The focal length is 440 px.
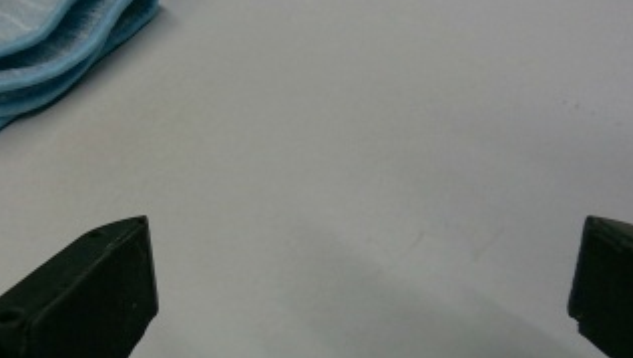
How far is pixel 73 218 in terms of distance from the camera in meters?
0.187

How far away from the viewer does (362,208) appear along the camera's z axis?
0.157m

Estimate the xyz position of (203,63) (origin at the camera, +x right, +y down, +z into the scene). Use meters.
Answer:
(-0.060, -0.062, 0.238)

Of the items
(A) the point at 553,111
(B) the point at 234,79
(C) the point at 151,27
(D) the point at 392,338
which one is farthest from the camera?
(C) the point at 151,27

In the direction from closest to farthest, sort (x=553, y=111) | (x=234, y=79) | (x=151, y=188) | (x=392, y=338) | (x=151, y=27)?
(x=392, y=338), (x=553, y=111), (x=151, y=188), (x=234, y=79), (x=151, y=27)

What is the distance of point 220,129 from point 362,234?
0.089 m

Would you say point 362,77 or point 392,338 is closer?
point 392,338

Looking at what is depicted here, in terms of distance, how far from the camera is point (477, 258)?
0.445 ft

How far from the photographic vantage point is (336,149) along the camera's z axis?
0.582ft

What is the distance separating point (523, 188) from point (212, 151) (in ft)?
0.413

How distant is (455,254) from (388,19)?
0.136 metres

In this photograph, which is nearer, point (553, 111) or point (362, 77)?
point (553, 111)

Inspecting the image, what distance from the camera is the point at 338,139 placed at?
0.592 feet

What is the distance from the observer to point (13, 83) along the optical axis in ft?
0.732

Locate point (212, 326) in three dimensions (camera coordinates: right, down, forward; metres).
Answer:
(-0.034, 0.049, 0.141)

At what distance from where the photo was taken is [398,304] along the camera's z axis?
132mm

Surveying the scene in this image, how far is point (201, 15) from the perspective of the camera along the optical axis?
0.271 metres

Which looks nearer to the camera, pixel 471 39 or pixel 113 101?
pixel 471 39

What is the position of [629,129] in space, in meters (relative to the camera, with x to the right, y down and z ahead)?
(0.110, -0.017, 0.152)

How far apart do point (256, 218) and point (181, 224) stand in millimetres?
31

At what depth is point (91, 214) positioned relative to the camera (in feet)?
0.611

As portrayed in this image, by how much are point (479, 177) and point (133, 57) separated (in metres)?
0.206

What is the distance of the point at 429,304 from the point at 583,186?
6.6cm
